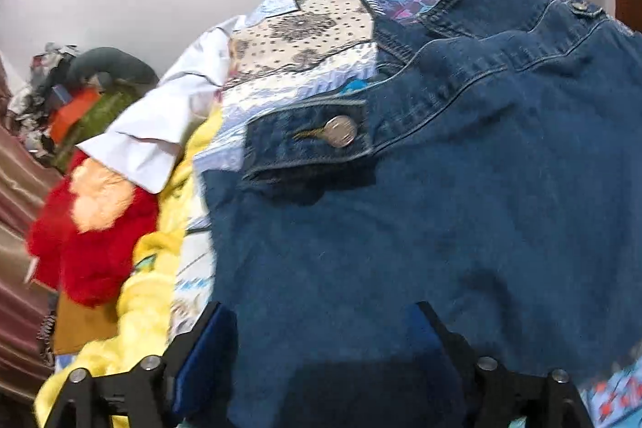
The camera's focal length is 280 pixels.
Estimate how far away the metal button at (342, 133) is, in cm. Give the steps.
Real span ≈ 1.7 cm
Opposite edges: (329, 120), (351, 142)
Span in the image = √((351 − 329)² + (142 − 120)²) = 31 px
Distance from the camera = focal length × real span ÷ span in the image = 280 × 1.7 ÷ 31 = 15.4 cm
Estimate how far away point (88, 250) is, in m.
0.259
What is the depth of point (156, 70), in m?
1.126
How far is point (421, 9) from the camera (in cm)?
32.0
